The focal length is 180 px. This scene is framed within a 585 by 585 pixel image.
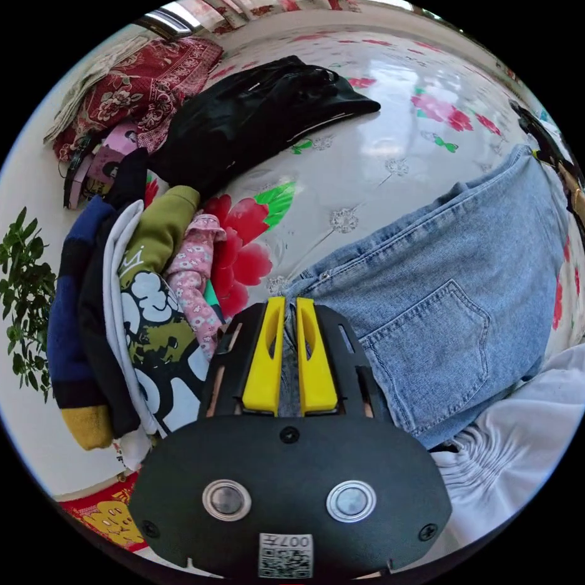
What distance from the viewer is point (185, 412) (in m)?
0.119

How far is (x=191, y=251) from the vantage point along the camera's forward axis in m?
0.196

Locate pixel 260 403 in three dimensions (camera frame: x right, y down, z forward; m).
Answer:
(-0.013, 0.042, 0.059)

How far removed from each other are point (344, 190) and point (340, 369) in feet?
0.681

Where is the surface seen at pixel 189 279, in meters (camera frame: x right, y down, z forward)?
(-0.119, -0.016, 0.182)

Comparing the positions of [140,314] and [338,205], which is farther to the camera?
[338,205]

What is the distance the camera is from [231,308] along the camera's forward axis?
23.2 centimetres

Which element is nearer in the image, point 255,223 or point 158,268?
point 158,268

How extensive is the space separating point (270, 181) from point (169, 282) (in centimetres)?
19.1

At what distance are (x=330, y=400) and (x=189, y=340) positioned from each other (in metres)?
0.153

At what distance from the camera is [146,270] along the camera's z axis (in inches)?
5.09

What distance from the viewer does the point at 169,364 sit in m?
0.125

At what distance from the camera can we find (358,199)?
188mm

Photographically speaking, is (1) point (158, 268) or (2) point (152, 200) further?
(2) point (152, 200)

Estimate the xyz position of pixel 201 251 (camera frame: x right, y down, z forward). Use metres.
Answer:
(-0.116, -0.053, 0.204)

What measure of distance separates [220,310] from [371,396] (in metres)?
0.213

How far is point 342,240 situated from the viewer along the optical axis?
7.59 inches

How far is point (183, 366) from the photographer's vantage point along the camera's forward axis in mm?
136

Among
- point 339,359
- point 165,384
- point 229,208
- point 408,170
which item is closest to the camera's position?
point 339,359

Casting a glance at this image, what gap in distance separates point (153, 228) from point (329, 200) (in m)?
0.207

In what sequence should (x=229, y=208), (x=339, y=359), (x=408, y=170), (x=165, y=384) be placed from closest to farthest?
(x=339, y=359)
(x=165, y=384)
(x=408, y=170)
(x=229, y=208)

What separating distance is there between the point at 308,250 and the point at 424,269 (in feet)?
0.431

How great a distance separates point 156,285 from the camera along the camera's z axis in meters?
0.137
